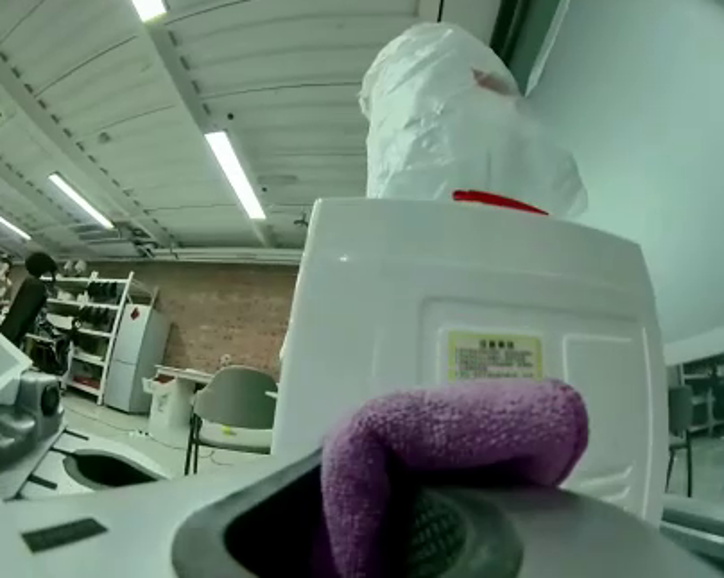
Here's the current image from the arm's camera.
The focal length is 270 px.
- Which of these two is further from the camera: the spot at pixel (x=248, y=263), the plastic-wrapped bottle @ (x=456, y=127)? Reply in plain English.
- Checking the spot at pixel (x=248, y=263) against the plastic-wrapped bottle @ (x=456, y=127), the farther from the camera turns out to be the spot at pixel (x=248, y=263).
- Judge whether the spot at pixel (x=543, y=172) lies more than 22 inches away from the camera.
- Nope
- Looking at this photo, what's the depth of the yellow label @ (x=500, y=357)? Reply in plain English.
- The distance from the camera to the yellow label @ (x=500, y=357) is 5 inches.
- What is the depth value of the spot at pixel (x=364, y=448)? Reply in plain English.
- The spot at pixel (x=364, y=448) is at a depth of 3 inches.
- Of the two, the spot at pixel (x=357, y=237) and the spot at pixel (x=543, y=95), which one is farther back? Reply in plain English.
- Of the two, the spot at pixel (x=357, y=237) and the spot at pixel (x=543, y=95), the farther is the spot at pixel (x=543, y=95).
- Tell me the distance between the spot at pixel (x=490, y=120) and the yellow label @ (x=500, y=357). Reply in plain English.
- The 3D distance between the spot at pixel (x=490, y=120) and the yellow label @ (x=500, y=357) comes to 10 inches.
